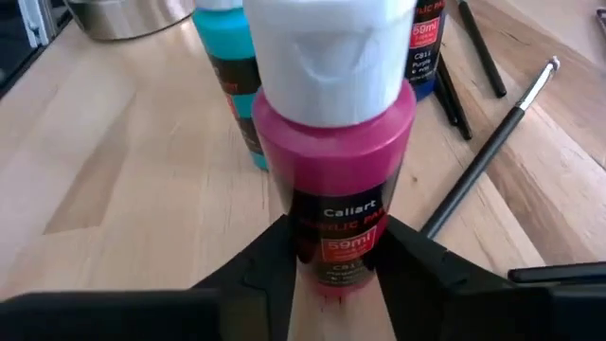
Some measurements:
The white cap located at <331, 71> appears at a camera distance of 0.046 m.
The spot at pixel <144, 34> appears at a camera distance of 0.287 m.
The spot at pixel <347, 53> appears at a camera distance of 0.044 m.
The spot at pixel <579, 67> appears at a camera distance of 0.171 m.
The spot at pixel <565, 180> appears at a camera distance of 0.129 m.
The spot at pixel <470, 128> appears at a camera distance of 0.153 m.
